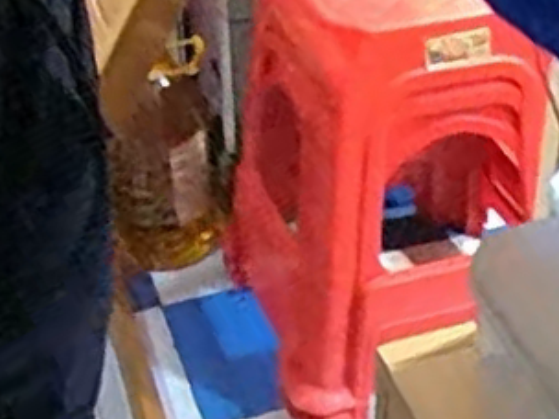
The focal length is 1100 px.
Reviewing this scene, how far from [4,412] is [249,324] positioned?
911 mm

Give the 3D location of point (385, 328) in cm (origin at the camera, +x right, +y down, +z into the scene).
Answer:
(11.8, 13.2, 122.5)

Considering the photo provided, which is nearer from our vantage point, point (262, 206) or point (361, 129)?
point (361, 129)

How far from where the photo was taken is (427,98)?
1.21 meters

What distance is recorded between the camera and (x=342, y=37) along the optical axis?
1.10 m

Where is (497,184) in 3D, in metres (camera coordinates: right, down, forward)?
(0.308, -0.035, 1.536)

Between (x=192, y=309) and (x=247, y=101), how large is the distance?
0.30m

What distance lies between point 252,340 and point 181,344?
0.315 feet

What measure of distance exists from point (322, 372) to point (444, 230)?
415 millimetres

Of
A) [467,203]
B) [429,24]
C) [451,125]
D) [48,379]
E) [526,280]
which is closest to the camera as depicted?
[526,280]

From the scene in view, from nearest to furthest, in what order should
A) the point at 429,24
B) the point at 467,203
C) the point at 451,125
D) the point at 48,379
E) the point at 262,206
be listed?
the point at 48,379
the point at 429,24
the point at 451,125
the point at 262,206
the point at 467,203

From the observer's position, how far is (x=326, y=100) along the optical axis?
1.13m

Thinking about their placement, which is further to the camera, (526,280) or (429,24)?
(429,24)

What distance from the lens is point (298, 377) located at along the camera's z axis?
4.215 feet

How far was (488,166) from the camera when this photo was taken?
1.54 metres

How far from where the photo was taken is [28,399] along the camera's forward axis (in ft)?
2.02

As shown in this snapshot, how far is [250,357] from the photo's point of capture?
1.50 meters

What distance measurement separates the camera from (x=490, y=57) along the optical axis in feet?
3.75

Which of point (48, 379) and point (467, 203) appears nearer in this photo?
point (48, 379)

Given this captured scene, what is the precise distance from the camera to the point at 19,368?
59.9 cm

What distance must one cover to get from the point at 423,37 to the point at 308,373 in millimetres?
421

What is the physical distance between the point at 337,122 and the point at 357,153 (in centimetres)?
4.5

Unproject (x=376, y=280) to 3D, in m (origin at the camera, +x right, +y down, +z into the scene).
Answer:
(0.109, 0.080, 1.235)
